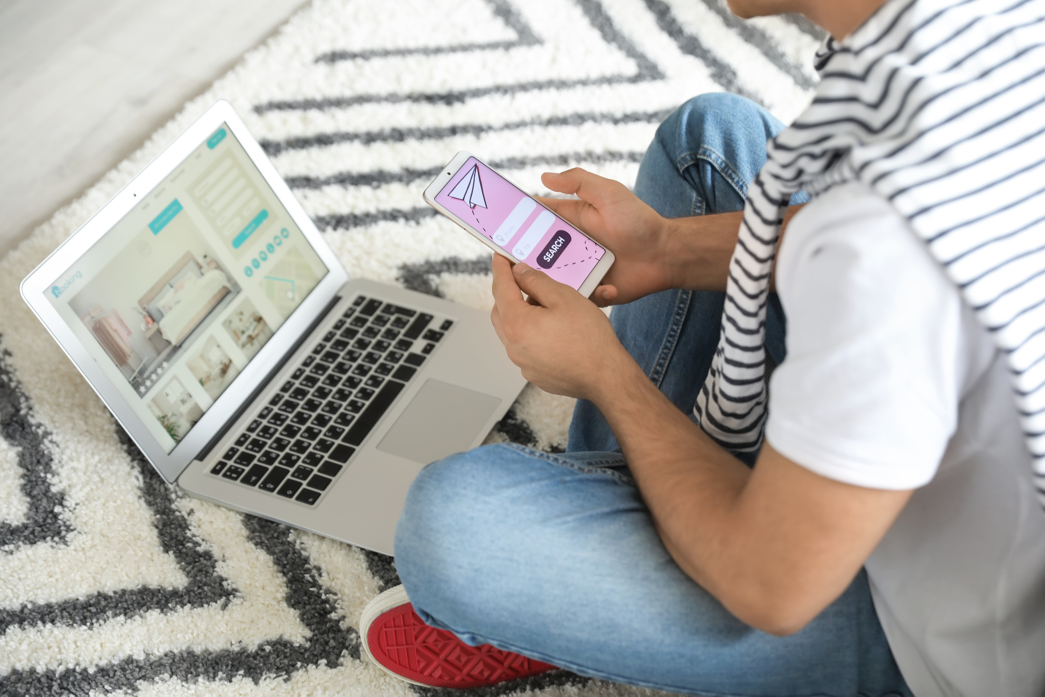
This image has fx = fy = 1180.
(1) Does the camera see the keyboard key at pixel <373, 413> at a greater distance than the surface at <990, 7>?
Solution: yes
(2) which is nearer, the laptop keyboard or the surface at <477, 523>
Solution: The surface at <477, 523> is in front.
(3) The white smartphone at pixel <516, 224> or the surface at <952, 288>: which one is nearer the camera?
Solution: It looks like the surface at <952, 288> is nearer.
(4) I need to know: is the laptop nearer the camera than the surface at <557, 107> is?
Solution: yes
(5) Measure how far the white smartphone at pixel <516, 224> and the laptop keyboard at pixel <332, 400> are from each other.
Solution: My estimate is 0.237 m.
